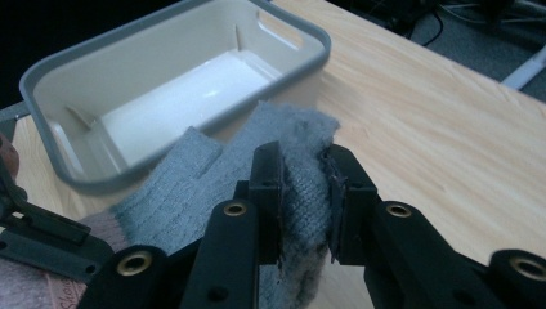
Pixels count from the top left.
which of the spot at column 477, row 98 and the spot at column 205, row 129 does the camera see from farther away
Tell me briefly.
The spot at column 477, row 98 lies farther out.
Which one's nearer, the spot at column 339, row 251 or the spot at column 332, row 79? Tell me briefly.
The spot at column 339, row 251, by the look of it.
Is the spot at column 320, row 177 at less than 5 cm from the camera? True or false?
False.
